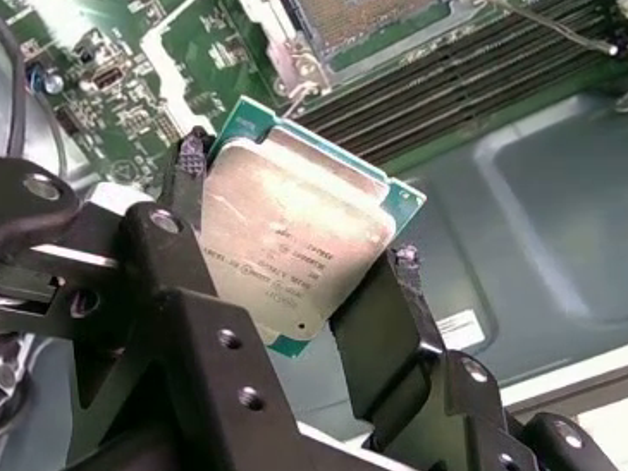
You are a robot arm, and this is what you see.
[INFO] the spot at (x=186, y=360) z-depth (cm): 8
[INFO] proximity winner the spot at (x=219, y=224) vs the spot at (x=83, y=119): spot at (x=219, y=224)
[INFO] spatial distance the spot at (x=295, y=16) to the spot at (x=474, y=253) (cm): 12
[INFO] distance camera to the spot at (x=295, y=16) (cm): 28
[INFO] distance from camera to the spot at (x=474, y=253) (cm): 26
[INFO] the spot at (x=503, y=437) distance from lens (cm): 11
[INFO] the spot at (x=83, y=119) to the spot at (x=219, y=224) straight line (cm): 18
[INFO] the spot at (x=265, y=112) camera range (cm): 14
